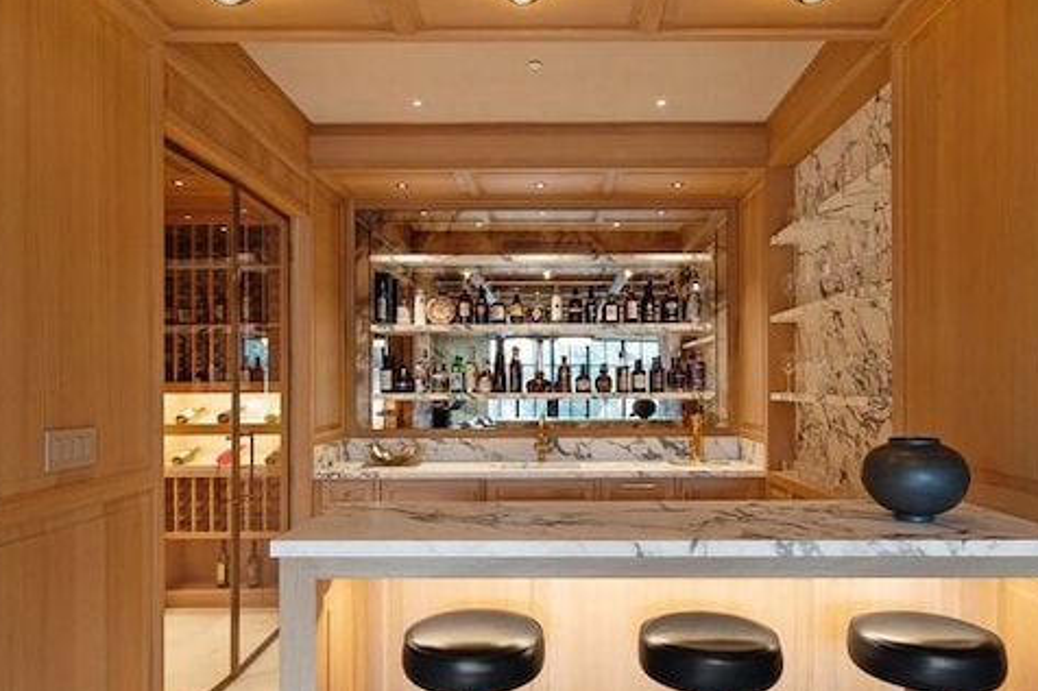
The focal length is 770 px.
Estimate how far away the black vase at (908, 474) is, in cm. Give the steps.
Endpoints: (860, 479), (970, 479)
True span ≈ 27.3 cm
Apparent span = 970 − 860 = 110 px
Depth = focal length × true span ÷ apparent span = 770 × 27.3 ÷ 110 = 191.1 cm
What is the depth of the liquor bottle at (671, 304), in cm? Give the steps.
Endpoints: (673, 281), (669, 322)
True span ≈ 27.3 cm
Apparent span = √((673 − 669)² + (322 − 281)²) = 41 px
Depth = focal length × true span ÷ apparent span = 770 × 27.3 ÷ 41 = 512.7 cm
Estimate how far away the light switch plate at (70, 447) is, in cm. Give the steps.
Endpoints: (43, 449), (96, 449)
True span ≈ 15.7 cm
Apparent span = 96 − 43 = 53 px
Depth = focal length × true span ÷ apparent span = 770 × 15.7 ÷ 53 = 228.1 cm
